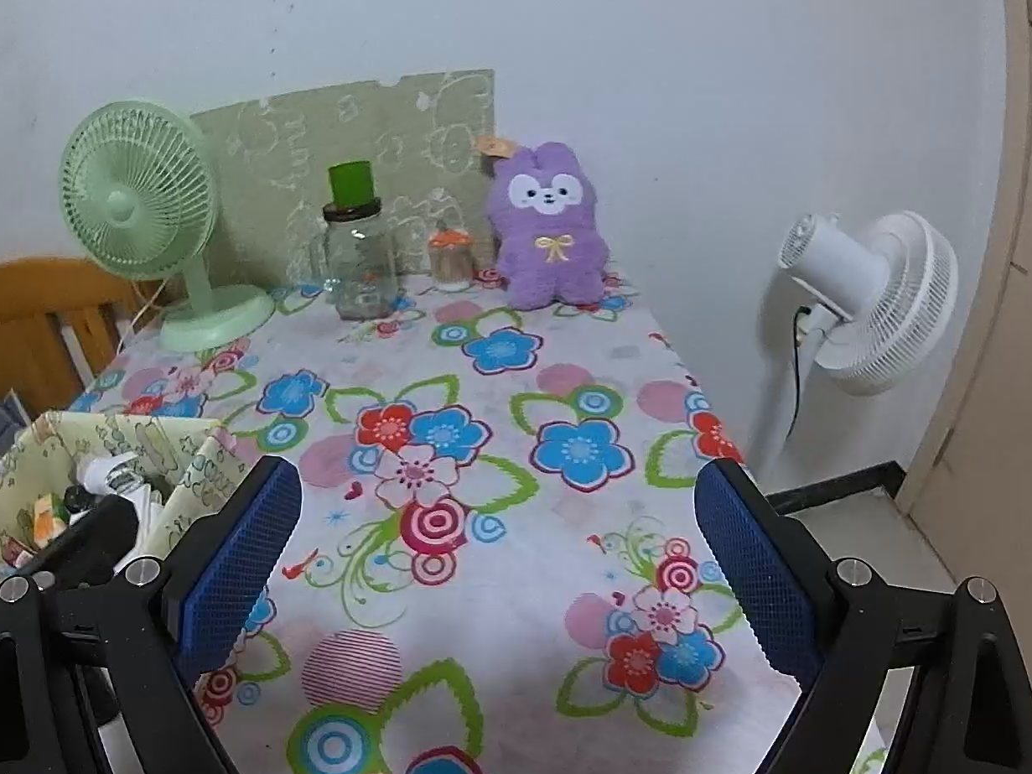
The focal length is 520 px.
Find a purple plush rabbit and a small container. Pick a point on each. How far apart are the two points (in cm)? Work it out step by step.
Purple plush rabbit: at (540, 205), depth ≈ 61.3 cm
Small container: at (451, 246), depth ≈ 63.4 cm
Difference across the image ≈ 11.9 cm
Depth difference = 63.4 - 61.3 = 2.1 cm
Distance = √(difference across the image² + depth difference²) = √(11.9² + 2.1²) = 12.1 cm
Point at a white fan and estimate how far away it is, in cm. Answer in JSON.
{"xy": [884, 288], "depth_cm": 57.1}
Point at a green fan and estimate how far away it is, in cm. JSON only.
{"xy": [139, 200], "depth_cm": 44.9}
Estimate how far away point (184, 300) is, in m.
0.666
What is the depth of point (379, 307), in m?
0.625
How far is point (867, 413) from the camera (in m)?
0.981
